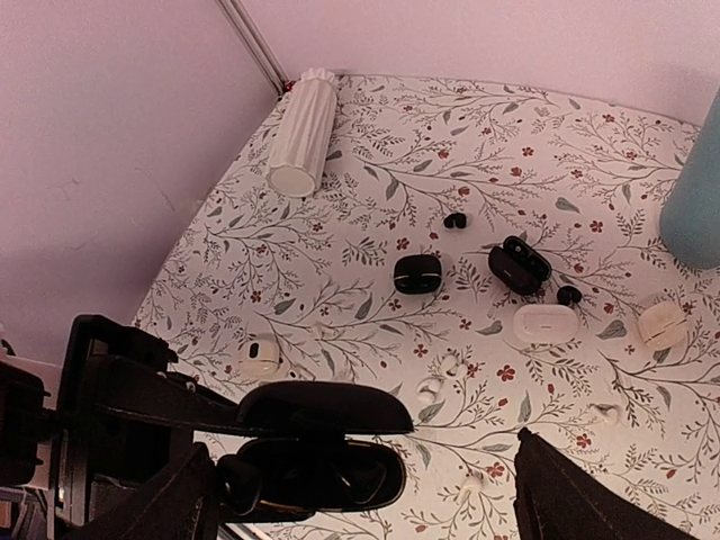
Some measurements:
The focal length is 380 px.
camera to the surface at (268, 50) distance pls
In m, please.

0.710 metres

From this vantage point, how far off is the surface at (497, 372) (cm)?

35.5 centimetres

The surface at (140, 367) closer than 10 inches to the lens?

yes

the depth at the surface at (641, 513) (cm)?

4.9 centimetres

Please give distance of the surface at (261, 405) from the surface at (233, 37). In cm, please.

78.4 centimetres

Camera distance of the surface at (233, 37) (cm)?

65.5 centimetres

